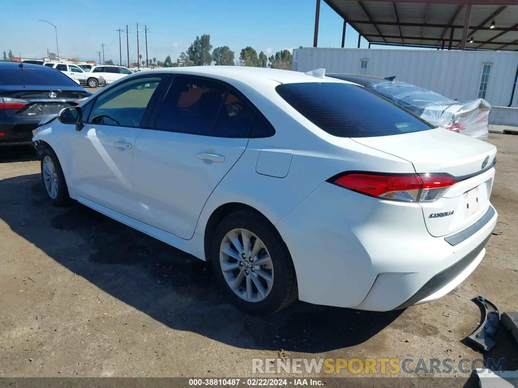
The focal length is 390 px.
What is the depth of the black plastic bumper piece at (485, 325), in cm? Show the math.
Edge pixels: (486, 299), (481, 349)
Physical span ≈ 35.1 cm
Span in pixels = √((486 − 481)² + (349 − 299)²) = 50 px
Depth = focal length × physical span / span in pixels = 390 × 35.1 / 50 = 273.8 cm
